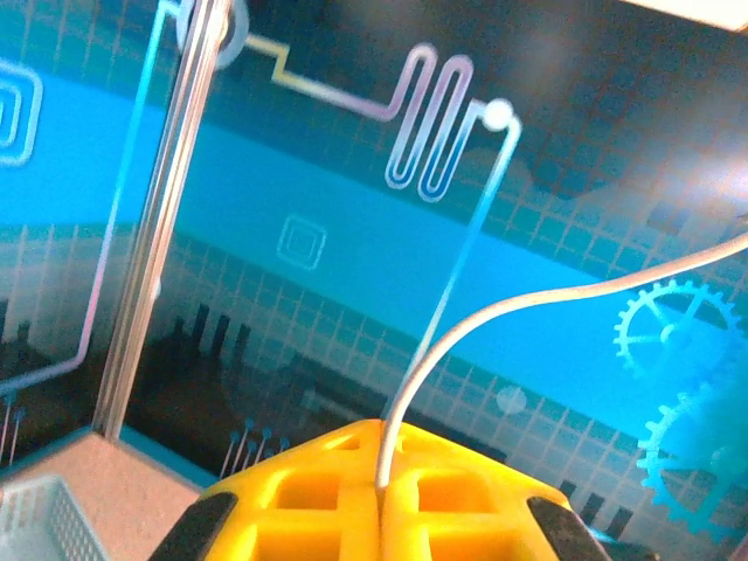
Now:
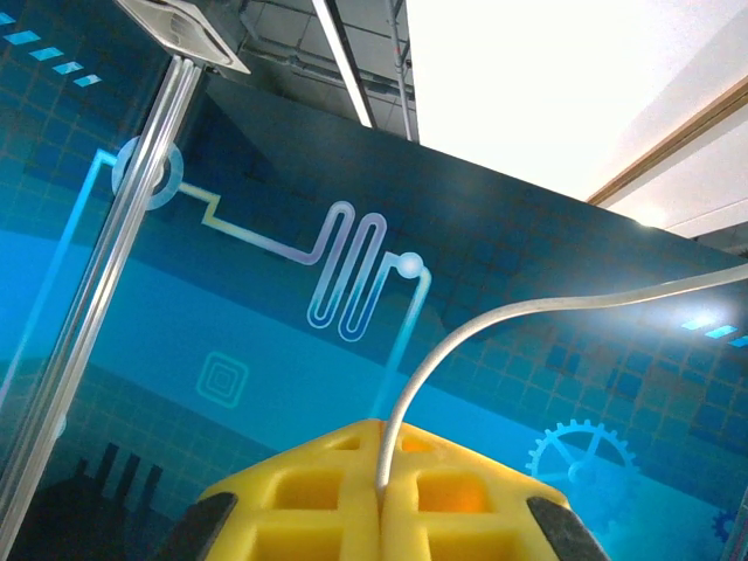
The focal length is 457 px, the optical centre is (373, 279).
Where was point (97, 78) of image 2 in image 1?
out of view
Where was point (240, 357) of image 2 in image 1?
[318, 219]
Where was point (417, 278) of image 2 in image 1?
[506, 130]
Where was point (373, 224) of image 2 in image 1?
[457, 70]
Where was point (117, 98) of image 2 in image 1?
out of view
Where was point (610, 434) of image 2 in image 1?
[714, 296]
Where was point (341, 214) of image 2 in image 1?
[422, 59]
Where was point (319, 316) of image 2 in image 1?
[398, 175]
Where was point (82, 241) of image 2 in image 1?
[155, 102]
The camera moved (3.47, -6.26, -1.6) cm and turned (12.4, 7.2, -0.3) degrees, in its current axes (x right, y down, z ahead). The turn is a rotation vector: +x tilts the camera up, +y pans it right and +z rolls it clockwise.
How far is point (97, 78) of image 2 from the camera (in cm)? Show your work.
Same point in image 1: out of view, so can't triangulate
Depth by eye ≈ 62.7 cm
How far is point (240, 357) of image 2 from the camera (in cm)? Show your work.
Same point in image 1: (318, 219)
Lens distortion: small
Corrected for the turn = (318, 219) rotated by (-12.4, -7.2, 0.3) degrees = (259, 318)
Disparity in y = 318 − 357 = -39 px
Pixels from centre = 318 − 279 = 39 px
Depth = (focal length × move down − pixels from centre × move ahead) ÷ disparity = (457 × (-6.26) − 39 × (-1.6)) ÷ (-39) = (-2860.82 − (-62.4)) ÷ (-39) = -2798.42 ÷ (-39) = 71.8 cm
